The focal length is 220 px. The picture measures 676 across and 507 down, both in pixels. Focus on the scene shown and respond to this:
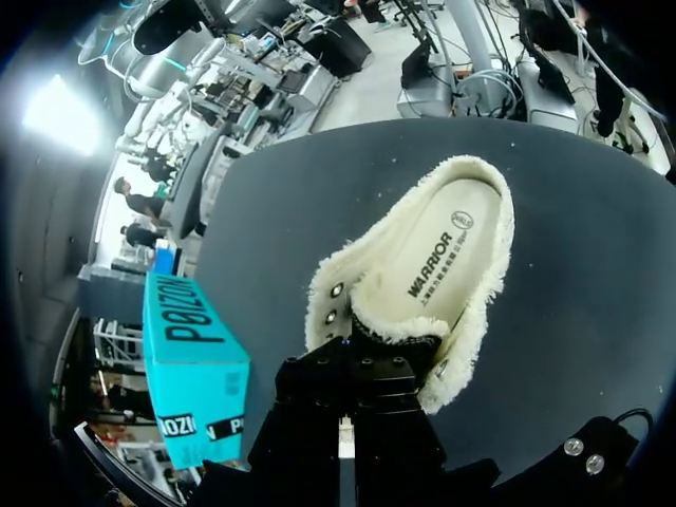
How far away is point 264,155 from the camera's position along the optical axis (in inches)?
16.43

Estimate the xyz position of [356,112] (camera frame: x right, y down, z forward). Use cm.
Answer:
(8.4, -107.1, 135.7)

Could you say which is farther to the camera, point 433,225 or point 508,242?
point 433,225

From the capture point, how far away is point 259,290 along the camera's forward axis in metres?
0.314

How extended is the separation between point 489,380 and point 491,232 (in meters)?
0.110

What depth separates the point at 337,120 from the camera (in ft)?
4.792

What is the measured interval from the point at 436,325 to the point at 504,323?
0.257ft

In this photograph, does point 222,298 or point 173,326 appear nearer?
point 173,326

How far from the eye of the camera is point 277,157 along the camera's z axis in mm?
375

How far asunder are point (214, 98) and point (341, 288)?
379.0cm

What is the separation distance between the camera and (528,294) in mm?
121

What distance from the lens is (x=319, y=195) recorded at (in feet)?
0.897

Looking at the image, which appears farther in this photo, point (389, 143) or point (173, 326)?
point (173, 326)

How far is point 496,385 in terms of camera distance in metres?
0.119

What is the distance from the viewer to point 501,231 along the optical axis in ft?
0.330

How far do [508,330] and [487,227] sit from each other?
7.8cm

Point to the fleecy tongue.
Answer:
(396, 326)

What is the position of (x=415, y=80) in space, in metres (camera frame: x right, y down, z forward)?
(0.315, -0.801, 0.716)
